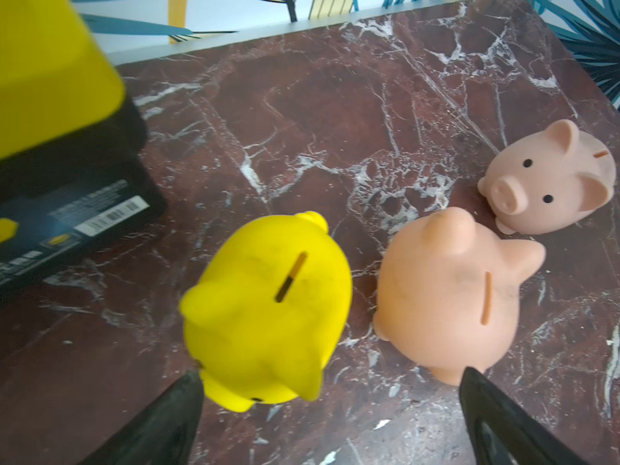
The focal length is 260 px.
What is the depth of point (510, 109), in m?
0.399
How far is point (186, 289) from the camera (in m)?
0.221
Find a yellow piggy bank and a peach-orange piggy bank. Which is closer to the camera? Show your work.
Yellow piggy bank: at (265, 310), depth ~ 13.6 cm
Peach-orange piggy bank: at (453, 273), depth ~ 17.6 cm
Comparison: 13.6 < 17.6
Answer: yellow piggy bank
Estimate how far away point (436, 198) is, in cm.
31.3
